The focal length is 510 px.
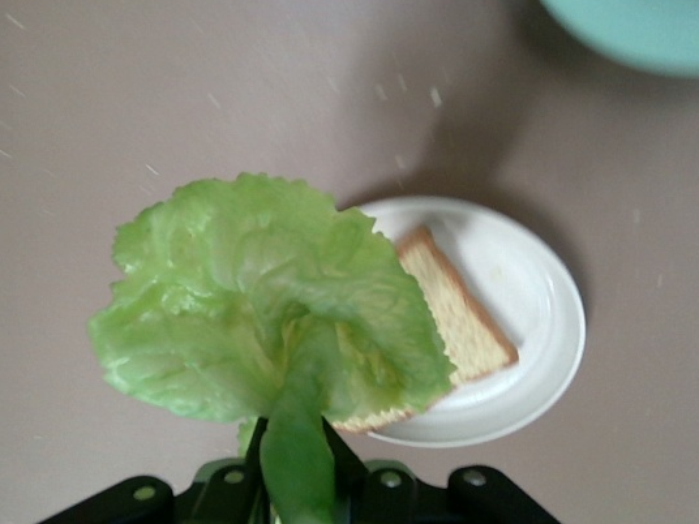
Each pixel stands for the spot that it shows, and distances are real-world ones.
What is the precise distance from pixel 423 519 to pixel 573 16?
219 mm

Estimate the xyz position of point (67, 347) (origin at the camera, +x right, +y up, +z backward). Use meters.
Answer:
(-0.243, -0.074, -0.425)

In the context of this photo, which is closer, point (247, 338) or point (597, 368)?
point (247, 338)

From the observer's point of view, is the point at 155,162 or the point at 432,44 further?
the point at 155,162

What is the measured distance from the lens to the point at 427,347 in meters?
0.14

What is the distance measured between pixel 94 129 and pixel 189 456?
0.31 m

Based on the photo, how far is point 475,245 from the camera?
0.31 m

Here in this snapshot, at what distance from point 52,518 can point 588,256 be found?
0.30m

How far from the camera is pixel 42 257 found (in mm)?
378

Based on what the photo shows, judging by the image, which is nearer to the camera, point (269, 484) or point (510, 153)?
point (269, 484)

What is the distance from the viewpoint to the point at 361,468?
12.2 cm

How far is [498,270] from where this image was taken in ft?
1.03

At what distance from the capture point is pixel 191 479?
19.43 inches

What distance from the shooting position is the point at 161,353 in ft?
0.44

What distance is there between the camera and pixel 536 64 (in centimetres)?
25.7

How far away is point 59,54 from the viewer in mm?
294

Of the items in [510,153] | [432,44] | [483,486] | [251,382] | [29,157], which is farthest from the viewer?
[29,157]

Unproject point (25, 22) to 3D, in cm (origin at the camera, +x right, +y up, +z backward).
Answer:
(-19.1, 14.1, -28.7)

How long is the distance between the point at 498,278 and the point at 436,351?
19.0 cm

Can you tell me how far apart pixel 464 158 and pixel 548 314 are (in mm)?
113

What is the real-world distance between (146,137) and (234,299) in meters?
0.21

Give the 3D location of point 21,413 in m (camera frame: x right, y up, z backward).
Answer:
(-0.324, -0.150, -0.486)

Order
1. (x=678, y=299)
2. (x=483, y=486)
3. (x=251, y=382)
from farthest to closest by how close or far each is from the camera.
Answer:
1. (x=678, y=299)
2. (x=251, y=382)
3. (x=483, y=486)
